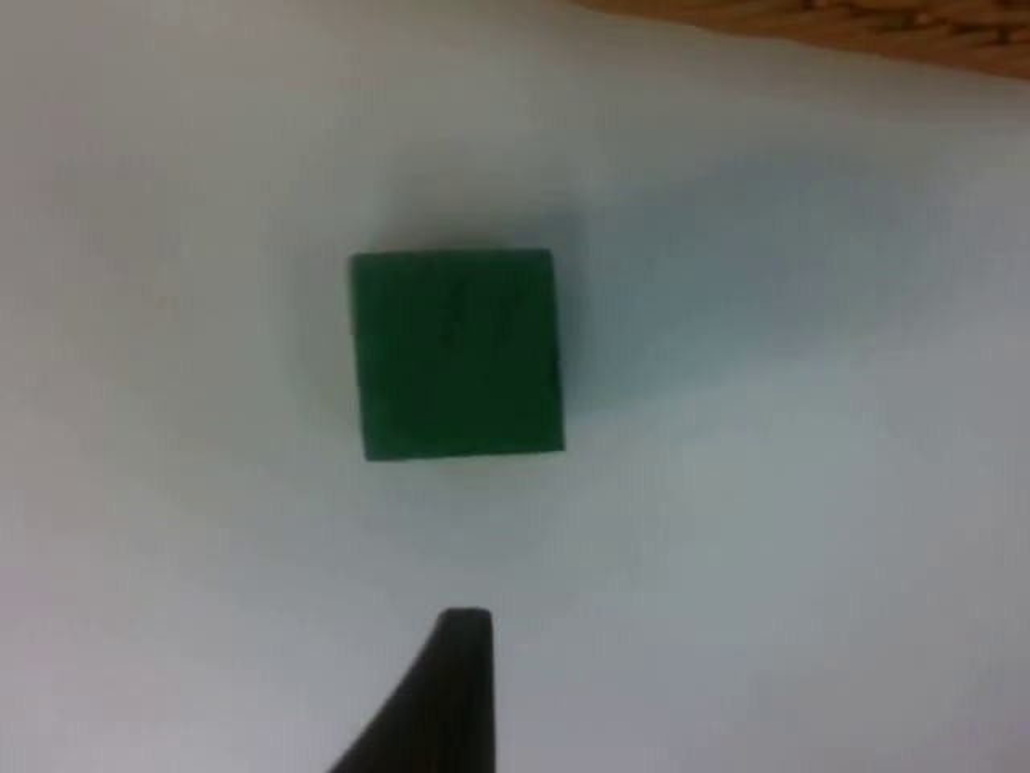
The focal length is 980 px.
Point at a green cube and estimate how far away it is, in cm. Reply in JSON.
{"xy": [456, 329], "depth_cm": 23.5}
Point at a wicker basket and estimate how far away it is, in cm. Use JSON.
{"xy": [982, 36], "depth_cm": 23.0}
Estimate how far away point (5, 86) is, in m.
0.266
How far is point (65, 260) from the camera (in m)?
0.270
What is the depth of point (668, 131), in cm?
28.7
